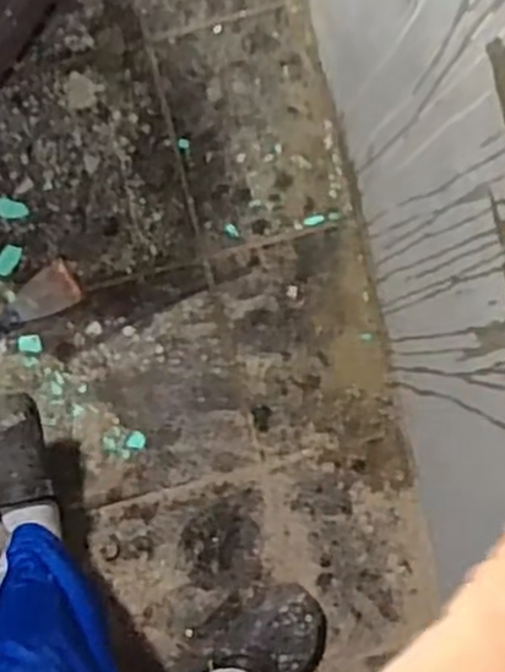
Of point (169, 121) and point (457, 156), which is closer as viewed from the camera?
point (457, 156)

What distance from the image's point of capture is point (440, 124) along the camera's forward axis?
833 mm

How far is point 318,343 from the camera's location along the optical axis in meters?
1.261

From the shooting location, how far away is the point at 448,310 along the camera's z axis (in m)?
0.942

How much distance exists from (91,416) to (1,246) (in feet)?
0.872

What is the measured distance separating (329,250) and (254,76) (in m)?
0.257

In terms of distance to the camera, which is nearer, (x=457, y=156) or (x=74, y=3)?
(x=457, y=156)

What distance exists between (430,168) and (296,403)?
1.499 feet

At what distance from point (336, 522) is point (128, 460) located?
1.011ft

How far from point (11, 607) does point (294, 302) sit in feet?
1.859

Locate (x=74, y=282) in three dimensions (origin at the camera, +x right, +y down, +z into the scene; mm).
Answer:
(-247, -74, 1219)

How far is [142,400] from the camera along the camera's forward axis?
1.230m

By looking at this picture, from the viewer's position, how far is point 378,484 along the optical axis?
1258mm

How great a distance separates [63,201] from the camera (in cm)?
122.7

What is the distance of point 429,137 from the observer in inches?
34.12

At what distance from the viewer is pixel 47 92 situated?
122.5cm

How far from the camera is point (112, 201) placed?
1.233 metres

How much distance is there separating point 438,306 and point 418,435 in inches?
12.58

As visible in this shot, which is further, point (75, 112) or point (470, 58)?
point (75, 112)

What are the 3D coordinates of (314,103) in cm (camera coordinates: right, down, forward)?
(8.3, -31.8, 126.7)

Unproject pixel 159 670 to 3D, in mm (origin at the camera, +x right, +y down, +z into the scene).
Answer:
(-130, 473, 1212)
